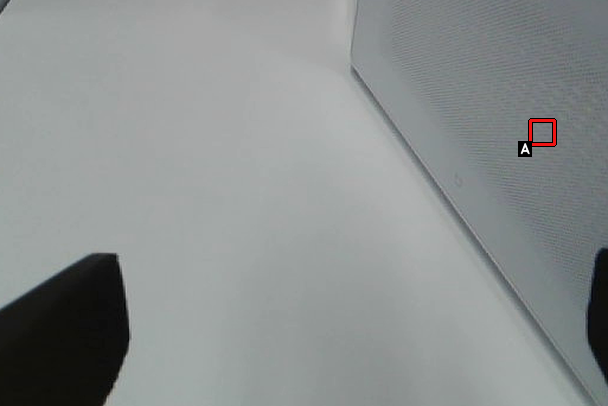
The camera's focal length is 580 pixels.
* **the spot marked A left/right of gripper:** Right
